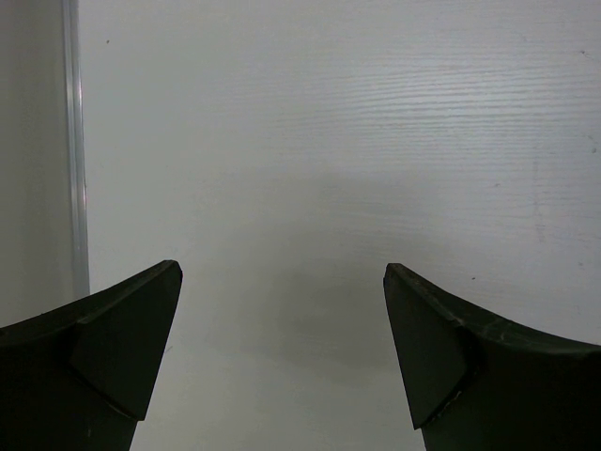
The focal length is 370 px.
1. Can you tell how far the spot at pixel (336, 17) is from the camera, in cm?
26.1 centimeters.
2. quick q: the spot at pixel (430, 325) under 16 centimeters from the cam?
Yes.
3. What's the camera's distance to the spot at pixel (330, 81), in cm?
26.8 centimeters.
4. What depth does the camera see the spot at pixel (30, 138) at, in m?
0.350 meters.
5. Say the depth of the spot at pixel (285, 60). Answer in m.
0.275 meters.
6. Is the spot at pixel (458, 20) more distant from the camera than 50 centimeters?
No.
